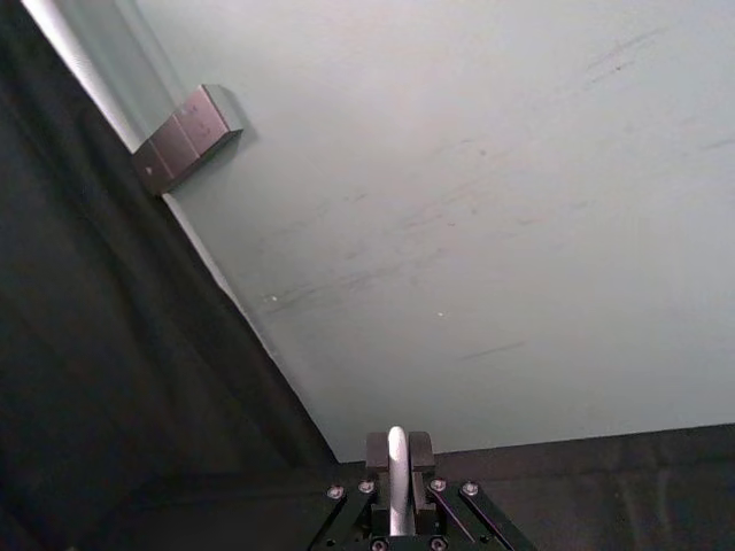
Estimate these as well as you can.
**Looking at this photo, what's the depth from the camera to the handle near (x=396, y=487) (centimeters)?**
Its depth is about 14.3 cm.

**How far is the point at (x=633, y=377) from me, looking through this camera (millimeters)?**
It's about 674 mm away.

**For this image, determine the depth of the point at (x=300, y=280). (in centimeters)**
Roughly 87.9 cm.

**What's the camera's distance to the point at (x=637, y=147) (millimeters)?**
It's roughly 555 mm from the lens.

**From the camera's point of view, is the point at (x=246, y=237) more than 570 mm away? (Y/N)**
Y.

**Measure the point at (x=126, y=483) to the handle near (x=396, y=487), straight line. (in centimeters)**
About 90.9 cm apart.

